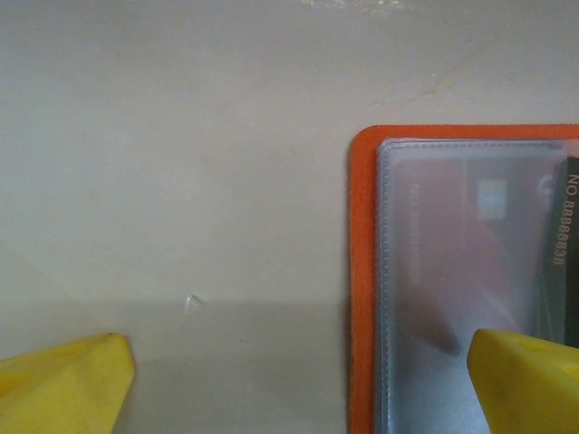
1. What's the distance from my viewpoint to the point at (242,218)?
Depth: 9.3 cm.
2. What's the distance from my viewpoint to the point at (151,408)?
Depth: 9.5 cm.
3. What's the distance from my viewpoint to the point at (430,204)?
Depth: 9.8 cm.
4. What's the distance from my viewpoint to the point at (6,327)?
Depth: 9.0 cm.
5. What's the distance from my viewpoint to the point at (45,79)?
Depth: 8.6 cm.
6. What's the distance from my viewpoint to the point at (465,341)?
Depth: 10.3 cm.
